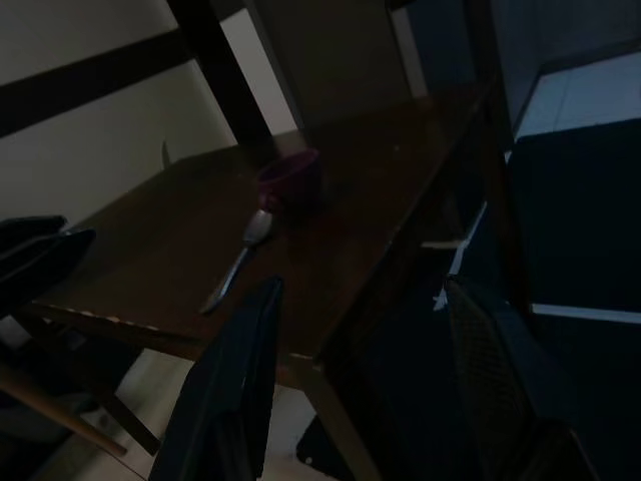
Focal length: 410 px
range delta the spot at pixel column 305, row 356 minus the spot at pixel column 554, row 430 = 9.3 inches
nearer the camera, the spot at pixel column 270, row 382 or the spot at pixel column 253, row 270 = the spot at pixel column 270, row 382
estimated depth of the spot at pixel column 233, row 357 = 2.9 inches
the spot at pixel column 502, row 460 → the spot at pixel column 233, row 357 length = 2.1 inches
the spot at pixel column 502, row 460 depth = 2.9 inches
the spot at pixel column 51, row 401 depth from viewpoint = 45.6 inches
